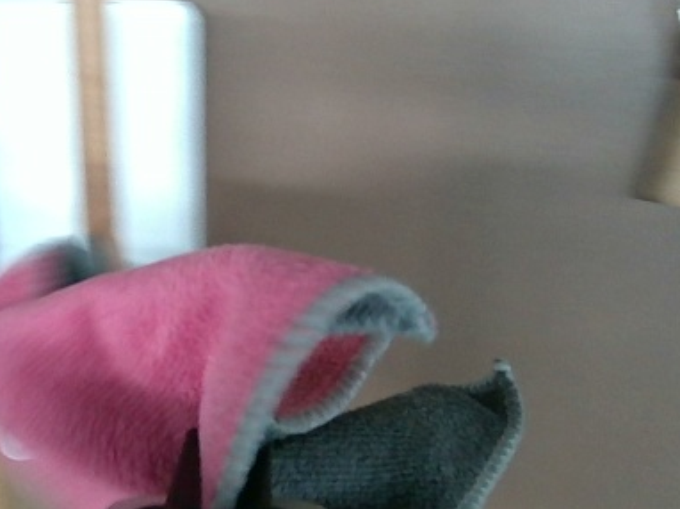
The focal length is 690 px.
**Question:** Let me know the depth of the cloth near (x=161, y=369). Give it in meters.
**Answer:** 0.180 m

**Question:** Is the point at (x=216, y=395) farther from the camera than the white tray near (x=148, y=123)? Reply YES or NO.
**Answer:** NO

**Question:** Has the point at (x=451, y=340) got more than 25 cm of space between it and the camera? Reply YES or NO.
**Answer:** YES

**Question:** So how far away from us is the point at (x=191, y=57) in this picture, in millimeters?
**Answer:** 297 mm

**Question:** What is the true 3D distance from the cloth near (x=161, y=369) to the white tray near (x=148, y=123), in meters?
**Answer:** 0.146 m

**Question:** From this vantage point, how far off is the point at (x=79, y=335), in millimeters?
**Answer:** 200 mm

